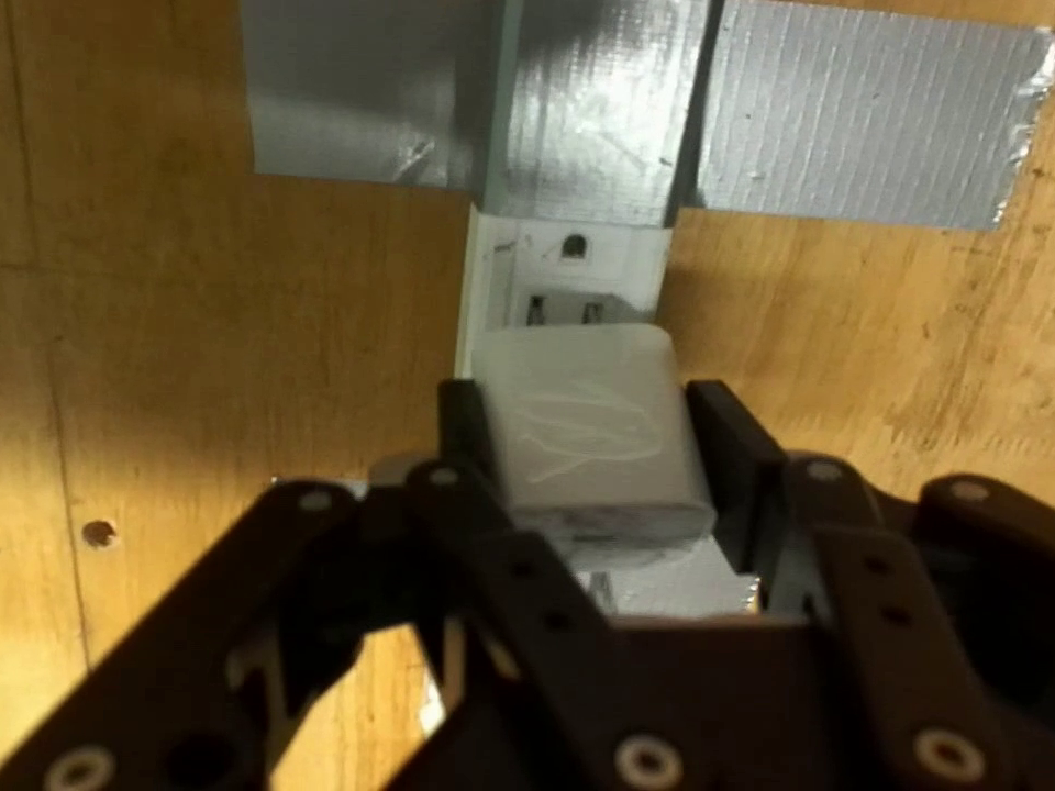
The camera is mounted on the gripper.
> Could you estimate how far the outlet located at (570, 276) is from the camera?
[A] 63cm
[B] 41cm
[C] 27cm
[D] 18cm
D
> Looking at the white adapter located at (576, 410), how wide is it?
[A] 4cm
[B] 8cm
A
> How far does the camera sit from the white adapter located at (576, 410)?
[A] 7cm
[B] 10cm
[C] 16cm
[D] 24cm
C
